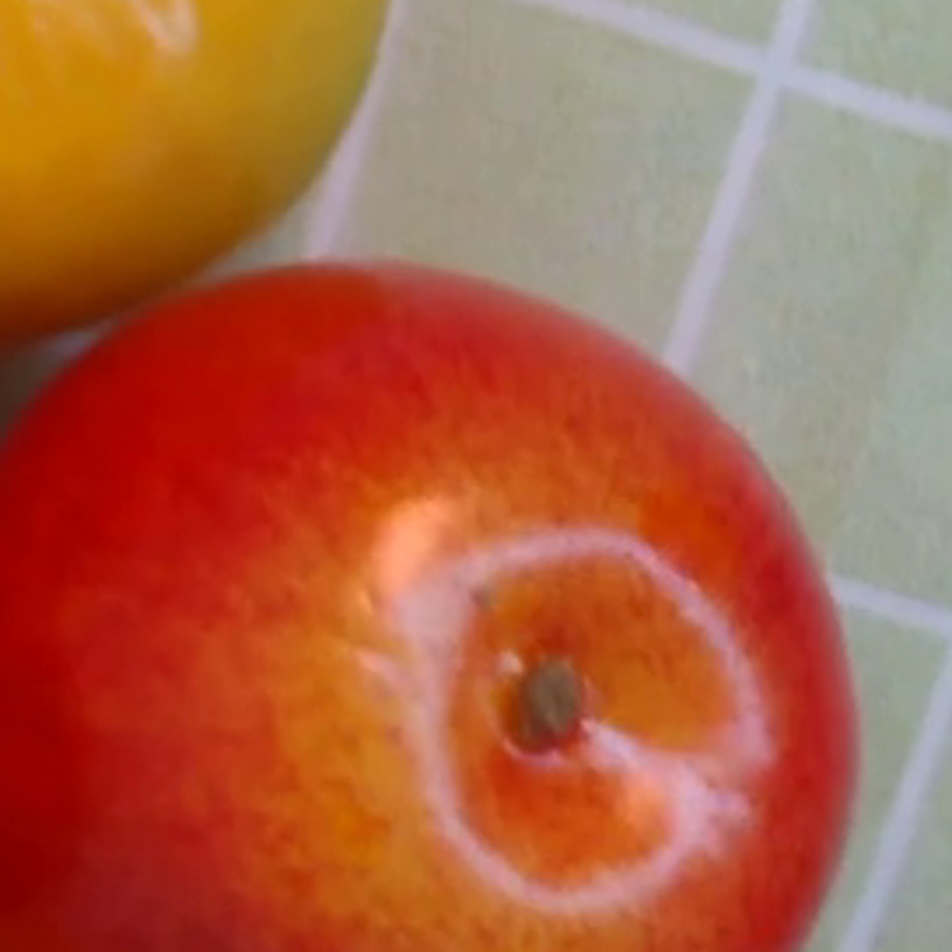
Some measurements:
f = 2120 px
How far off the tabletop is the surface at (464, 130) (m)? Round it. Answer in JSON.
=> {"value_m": 0.00}
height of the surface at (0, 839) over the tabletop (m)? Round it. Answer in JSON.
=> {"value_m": 0.06}
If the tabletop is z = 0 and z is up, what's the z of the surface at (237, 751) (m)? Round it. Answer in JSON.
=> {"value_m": 0.07}
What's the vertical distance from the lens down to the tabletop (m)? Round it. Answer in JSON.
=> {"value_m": 0.23}
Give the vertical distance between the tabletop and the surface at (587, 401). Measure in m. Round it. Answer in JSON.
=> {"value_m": 0.06}
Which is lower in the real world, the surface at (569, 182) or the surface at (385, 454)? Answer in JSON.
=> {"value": "surface at (569, 182)"}
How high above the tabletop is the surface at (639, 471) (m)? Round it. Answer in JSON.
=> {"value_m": 0.06}
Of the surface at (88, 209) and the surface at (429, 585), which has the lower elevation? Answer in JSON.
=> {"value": "surface at (88, 209)"}
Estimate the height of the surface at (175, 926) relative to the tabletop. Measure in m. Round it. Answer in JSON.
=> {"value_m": 0.07}
